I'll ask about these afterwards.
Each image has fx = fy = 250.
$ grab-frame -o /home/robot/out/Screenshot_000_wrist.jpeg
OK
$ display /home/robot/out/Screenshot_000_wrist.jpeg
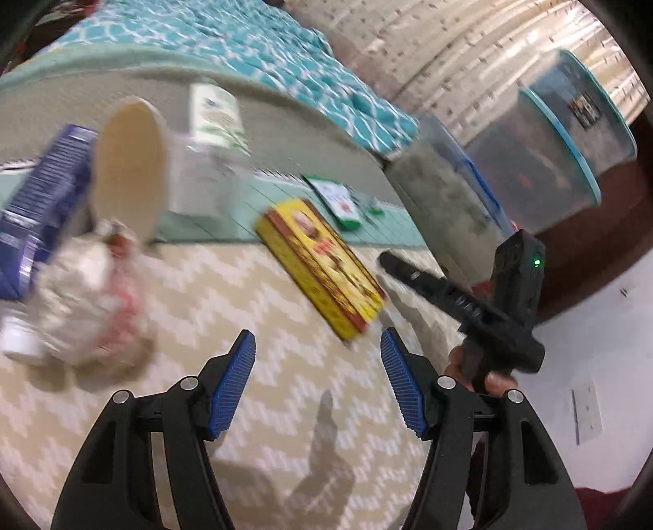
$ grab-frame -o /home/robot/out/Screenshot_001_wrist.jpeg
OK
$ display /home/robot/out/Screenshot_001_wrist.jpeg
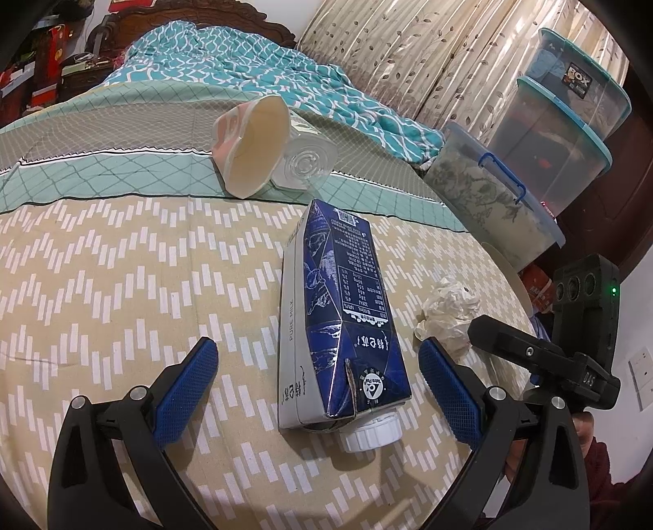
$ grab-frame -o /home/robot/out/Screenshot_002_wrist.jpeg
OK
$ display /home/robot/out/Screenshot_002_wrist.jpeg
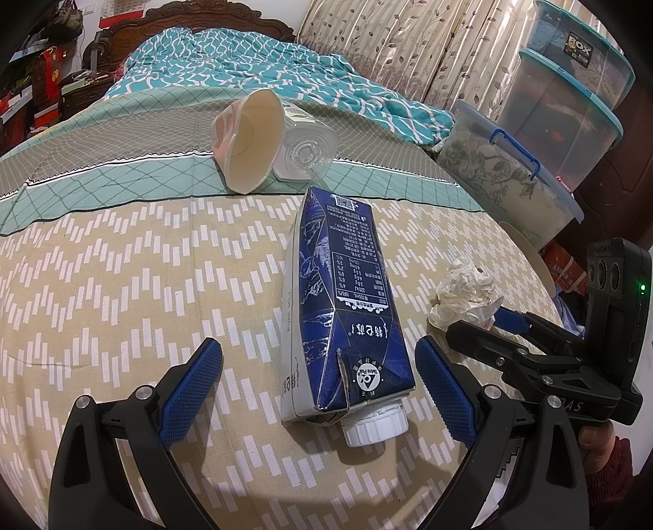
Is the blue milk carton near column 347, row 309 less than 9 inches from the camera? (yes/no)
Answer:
Yes
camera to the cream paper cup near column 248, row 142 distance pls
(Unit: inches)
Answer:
Approximately 6.7 inches
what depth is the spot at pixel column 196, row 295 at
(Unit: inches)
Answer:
Approximately 5.1 inches
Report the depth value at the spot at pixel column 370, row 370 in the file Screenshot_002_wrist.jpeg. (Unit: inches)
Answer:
Approximately 3.2 inches
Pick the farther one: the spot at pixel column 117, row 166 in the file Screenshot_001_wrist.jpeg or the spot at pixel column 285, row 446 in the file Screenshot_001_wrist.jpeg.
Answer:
The spot at pixel column 117, row 166 in the file Screenshot_001_wrist.jpeg
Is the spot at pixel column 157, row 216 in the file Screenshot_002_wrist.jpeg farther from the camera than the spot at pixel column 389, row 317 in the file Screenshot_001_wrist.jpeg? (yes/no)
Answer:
Yes
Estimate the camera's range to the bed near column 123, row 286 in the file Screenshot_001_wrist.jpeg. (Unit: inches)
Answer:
Approximately 4.2 inches
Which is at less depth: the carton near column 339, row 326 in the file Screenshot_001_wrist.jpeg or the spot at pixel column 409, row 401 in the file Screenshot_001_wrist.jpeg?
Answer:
The carton near column 339, row 326 in the file Screenshot_001_wrist.jpeg
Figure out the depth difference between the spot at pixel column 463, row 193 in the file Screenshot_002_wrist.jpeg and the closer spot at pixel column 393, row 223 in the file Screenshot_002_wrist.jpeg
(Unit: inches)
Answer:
Approximately 6.6 inches
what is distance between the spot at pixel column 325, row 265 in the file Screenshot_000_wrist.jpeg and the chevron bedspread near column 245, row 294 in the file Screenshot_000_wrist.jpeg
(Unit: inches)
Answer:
Approximately 2.5 inches
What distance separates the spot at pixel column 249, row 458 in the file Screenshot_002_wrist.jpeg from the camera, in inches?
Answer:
Approximately 3.4 inches
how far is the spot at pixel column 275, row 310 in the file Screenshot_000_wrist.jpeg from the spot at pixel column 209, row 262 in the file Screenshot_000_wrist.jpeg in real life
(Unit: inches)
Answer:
Approximately 2.3 inches
